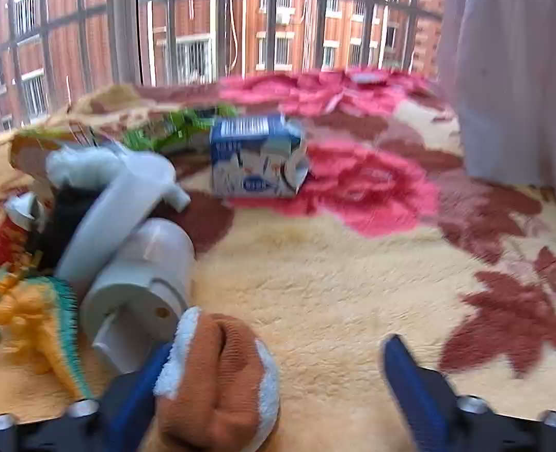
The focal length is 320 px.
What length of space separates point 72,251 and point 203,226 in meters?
0.109

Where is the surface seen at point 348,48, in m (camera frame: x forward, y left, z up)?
(0.649, -0.162, 0.419)

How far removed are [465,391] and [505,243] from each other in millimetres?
179

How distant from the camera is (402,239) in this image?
229mm

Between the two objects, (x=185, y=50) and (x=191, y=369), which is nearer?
(x=191, y=369)

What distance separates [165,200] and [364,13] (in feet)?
2.152

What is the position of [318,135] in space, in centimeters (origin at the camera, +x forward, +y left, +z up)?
(37.7, -4.9, 11.1)

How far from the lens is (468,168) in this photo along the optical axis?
1.089 ft

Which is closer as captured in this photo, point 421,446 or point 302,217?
point 421,446

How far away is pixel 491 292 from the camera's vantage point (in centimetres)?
16.4

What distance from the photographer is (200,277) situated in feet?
0.632

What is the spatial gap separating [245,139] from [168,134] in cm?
10.0

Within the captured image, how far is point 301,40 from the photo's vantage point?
632mm

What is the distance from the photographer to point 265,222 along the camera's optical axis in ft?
0.786

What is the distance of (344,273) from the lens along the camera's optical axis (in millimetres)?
195

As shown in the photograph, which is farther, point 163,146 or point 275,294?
point 163,146

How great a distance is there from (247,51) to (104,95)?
326 millimetres

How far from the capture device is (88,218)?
0.139 meters

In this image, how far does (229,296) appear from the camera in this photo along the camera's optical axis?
0.577 feet

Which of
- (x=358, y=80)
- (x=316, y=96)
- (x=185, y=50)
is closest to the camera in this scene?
(x=316, y=96)

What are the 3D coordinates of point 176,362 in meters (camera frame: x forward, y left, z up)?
(0.081, 0.029, -0.038)

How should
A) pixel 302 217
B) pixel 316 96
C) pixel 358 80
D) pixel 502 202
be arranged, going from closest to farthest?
1. pixel 302 217
2. pixel 502 202
3. pixel 316 96
4. pixel 358 80

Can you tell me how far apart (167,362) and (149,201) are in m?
0.075
